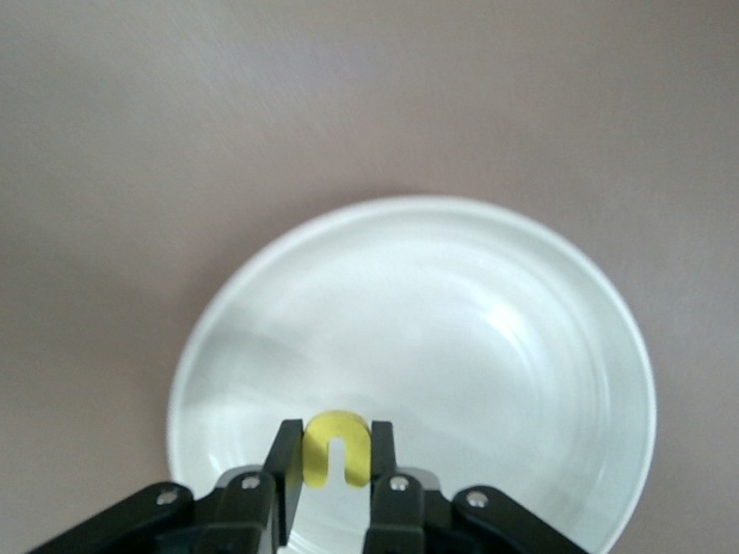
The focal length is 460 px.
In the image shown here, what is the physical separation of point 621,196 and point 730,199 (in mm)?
51

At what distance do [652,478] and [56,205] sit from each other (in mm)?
299

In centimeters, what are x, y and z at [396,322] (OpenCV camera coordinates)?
(1.2, 2.0, 19.8)

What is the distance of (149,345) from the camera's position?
7.82 inches

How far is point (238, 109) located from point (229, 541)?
0.156 metres

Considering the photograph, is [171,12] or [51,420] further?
[51,420]

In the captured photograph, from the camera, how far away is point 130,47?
18.0 cm

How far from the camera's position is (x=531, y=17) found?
187 millimetres

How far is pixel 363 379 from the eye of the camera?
0.202 m

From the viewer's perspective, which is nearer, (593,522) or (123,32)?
(123,32)

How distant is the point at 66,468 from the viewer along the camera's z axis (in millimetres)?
205

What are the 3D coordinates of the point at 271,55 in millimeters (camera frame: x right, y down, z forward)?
(-39, -88, 184)

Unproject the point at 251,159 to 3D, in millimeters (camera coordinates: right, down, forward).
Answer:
(-48, -48, 189)

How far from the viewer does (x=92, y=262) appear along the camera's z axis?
0.192 meters

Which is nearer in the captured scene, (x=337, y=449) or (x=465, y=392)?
(x=337, y=449)

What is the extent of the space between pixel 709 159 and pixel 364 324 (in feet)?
0.550

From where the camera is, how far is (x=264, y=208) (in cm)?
19.3

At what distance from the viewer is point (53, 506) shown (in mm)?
207

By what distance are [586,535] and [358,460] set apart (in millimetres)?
127

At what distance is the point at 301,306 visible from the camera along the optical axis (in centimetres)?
19.1

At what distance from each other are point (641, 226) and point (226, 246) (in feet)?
0.596
